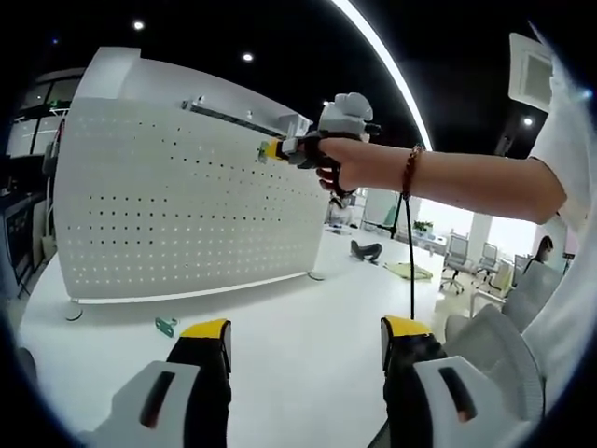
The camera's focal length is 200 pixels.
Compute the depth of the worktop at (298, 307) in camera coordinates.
438 millimeters

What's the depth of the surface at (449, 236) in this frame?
4345 millimeters

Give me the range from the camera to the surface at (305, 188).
540 millimeters

